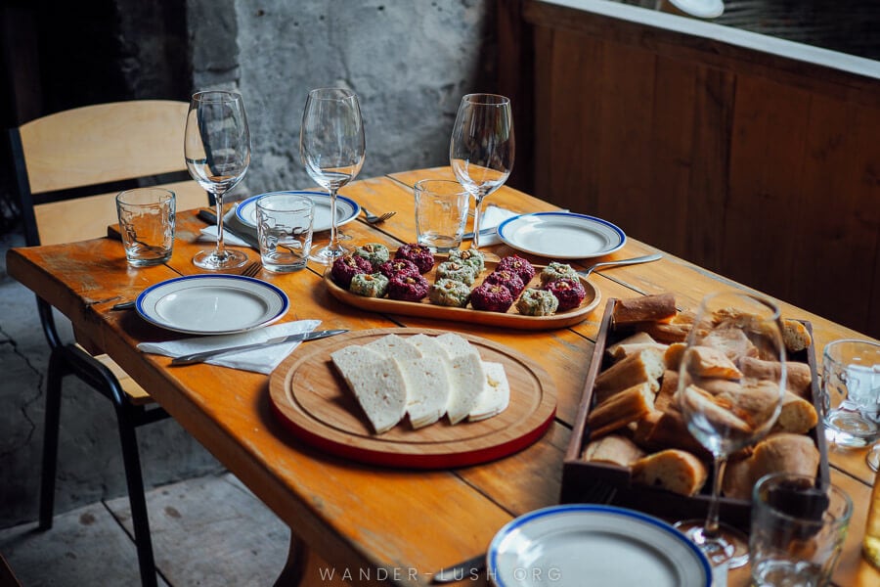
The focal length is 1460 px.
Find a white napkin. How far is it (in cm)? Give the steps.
Pixel: (243, 357)
Edges: (140, 349), (320, 322)
Apparent size = sqrt((320 - 140)^2 + (349 - 322)^2) = 182 px
True size: about 19.8 cm
Distance from the camera = focal length * true size / apparent size = 1460 * 19.8 / 182 = 158.8 cm
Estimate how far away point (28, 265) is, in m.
1.843
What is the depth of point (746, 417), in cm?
122.2
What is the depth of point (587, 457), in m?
1.316
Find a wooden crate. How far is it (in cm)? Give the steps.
Pixel: (644, 494)
Edges: (566, 453), (826, 457)
Apparent size = sqrt((826 - 566)^2 + (457 - 453)^2) = 260 px
True size: about 23.1 cm
Distance from the camera = focal length * true size / apparent size = 1460 * 23.1 / 260 = 129.7 cm
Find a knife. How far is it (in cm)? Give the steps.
Pixel: (255, 344)
Edges: (171, 362), (347, 331)
Apparent size = sqrt((347 - 171)^2 + (362 - 331)^2) = 179 px
True size: about 19.2 cm
Distance from the camera = focal length * true size / apparent size = 1460 * 19.2 / 179 = 156.6 cm
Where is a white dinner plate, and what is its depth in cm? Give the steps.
Pixel: (211, 304)
Edges: (135, 304), (287, 302)
Apparent size = sqrt((287 - 135)^2 + (304 - 302)^2) = 152 px
True size: about 17.7 cm
Distance from the camera = focal length * true size / apparent size = 1460 * 17.7 / 152 = 170.0 cm
